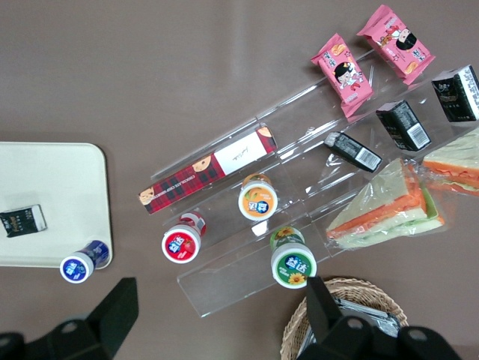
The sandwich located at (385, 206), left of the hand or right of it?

Right, that's it.

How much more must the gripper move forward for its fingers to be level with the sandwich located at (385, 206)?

Around 0.186 m to go.

